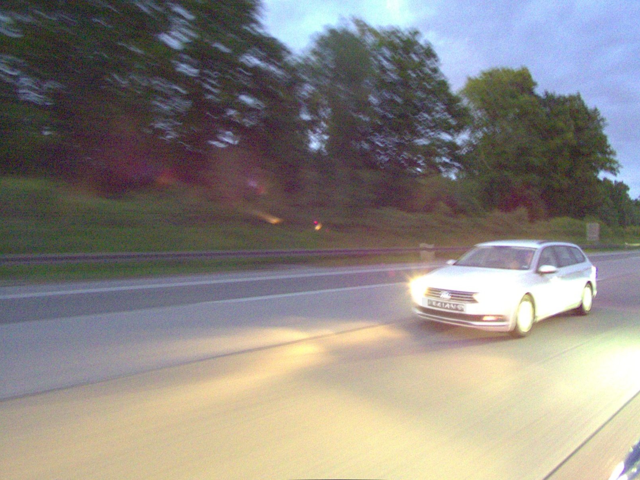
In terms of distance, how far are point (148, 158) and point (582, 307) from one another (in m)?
26.5

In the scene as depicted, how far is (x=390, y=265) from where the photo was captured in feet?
68.2

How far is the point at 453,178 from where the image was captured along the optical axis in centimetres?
6078

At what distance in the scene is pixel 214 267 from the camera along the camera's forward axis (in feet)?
54.4

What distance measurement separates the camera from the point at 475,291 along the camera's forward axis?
20.2 feet

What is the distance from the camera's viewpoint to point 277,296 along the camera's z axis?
9991 millimetres

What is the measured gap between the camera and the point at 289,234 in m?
24.3

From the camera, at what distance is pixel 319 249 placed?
20618 millimetres

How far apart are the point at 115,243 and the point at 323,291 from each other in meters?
11.5

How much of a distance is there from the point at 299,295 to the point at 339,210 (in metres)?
18.4

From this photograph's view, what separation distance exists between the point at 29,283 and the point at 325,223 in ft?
56.9

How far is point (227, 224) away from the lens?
22385 millimetres

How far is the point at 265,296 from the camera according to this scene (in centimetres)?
999

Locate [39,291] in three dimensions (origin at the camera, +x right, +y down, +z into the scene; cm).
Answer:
(-752, 133, 1107)

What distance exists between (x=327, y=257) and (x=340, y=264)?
1.42 m

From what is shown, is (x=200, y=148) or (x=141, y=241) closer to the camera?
(x=141, y=241)

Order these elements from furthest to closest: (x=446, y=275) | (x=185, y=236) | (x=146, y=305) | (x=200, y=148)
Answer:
(x=200, y=148)
(x=185, y=236)
(x=146, y=305)
(x=446, y=275)

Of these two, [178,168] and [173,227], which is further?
[178,168]

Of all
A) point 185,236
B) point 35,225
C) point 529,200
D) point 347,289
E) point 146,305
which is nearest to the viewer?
point 146,305

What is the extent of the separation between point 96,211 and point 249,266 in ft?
25.1

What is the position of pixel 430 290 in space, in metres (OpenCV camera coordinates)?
(1.96, 0.86, 6.94)

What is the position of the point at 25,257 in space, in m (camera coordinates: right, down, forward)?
(-9.42, 0.52, 13.21)

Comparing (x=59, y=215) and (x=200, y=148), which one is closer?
(x=59, y=215)
